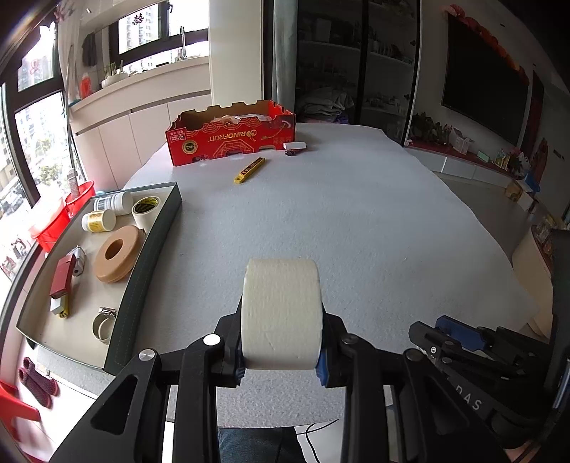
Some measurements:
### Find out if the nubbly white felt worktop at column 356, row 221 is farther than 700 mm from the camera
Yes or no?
no

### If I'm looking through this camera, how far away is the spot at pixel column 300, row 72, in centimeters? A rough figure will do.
Somewhere near 113 cm.

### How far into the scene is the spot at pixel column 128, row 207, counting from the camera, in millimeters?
Roughly 297 mm from the viewpoint.

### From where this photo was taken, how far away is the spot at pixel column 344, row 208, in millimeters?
I'd estimate 322 mm.

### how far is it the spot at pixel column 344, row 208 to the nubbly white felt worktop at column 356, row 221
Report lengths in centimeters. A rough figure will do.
Straight line: 3 cm.

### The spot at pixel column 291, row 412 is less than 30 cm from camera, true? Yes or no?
yes

